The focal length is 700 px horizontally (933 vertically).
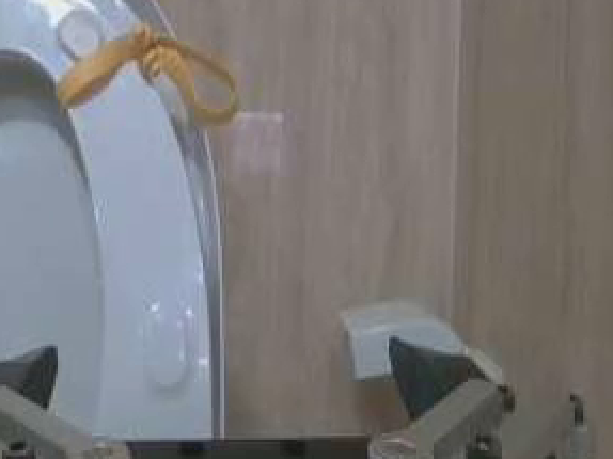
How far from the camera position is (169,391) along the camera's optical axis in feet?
1.621

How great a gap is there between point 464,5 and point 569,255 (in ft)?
1.090

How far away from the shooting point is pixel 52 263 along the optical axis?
56.5cm

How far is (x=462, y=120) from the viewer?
860 millimetres

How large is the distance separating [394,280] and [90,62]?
0.446 m

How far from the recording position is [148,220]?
0.524 metres

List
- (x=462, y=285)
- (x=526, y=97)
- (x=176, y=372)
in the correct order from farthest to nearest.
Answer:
1. (x=462, y=285)
2. (x=526, y=97)
3. (x=176, y=372)

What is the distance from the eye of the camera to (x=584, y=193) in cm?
59.6

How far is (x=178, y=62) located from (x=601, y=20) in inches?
13.28

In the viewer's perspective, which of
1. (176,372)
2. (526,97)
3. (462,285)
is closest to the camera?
(176,372)

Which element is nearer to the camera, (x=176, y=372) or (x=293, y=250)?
(x=176, y=372)

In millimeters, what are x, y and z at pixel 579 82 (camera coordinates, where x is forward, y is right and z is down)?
(608, 223, -94)

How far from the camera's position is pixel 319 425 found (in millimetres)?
846

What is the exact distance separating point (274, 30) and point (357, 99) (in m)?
0.120

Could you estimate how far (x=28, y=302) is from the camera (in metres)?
0.560

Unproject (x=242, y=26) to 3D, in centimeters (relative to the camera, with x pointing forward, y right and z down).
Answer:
(84.3, -8.1, -18.9)

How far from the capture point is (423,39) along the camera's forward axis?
2.855 ft

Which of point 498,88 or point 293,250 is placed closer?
point 498,88

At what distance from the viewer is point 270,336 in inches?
33.16

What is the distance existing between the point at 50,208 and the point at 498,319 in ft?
1.486

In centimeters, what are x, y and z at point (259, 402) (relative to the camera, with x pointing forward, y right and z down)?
(83.9, -6.0, 15.3)

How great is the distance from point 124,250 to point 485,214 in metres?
0.428

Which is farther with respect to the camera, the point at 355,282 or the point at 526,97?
the point at 355,282
